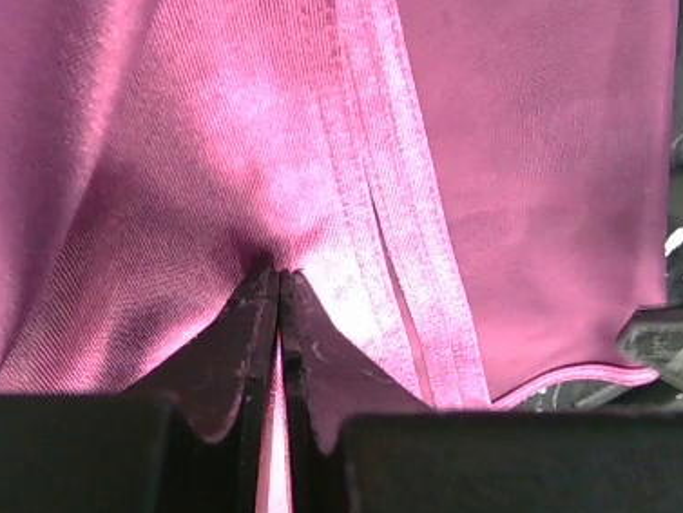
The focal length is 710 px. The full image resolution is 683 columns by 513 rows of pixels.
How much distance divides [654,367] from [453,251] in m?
0.054

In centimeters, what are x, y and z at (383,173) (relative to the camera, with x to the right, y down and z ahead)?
(0.8, -1.7, 14.4)

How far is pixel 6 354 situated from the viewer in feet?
0.399

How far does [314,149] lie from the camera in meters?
0.133

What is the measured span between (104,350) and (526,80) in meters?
0.102

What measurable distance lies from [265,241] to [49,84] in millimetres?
54

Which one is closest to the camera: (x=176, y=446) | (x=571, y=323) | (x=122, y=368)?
(x=176, y=446)

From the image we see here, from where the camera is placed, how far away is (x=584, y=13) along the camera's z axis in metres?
0.146

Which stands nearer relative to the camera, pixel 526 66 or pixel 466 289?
pixel 526 66

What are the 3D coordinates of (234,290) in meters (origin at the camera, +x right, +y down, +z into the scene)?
(-0.019, 0.006, 0.128)

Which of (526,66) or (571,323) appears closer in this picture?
(526,66)

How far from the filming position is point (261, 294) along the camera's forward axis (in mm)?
123

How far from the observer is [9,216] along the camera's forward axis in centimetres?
10.8

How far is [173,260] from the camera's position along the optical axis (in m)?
0.130

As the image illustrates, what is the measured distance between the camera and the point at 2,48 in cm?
9.2

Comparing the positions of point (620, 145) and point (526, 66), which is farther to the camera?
point (620, 145)

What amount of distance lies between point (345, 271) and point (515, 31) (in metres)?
0.061

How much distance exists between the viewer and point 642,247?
20.0 centimetres

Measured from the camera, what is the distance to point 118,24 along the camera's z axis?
0.318ft

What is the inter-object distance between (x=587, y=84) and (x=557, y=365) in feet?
0.343

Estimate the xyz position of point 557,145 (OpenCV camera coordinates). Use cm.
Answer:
(5.0, -2.6, 16.6)

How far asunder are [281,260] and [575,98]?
0.247 ft

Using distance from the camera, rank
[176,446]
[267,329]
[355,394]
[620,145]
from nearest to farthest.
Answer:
1. [176,446]
2. [355,394]
3. [267,329]
4. [620,145]
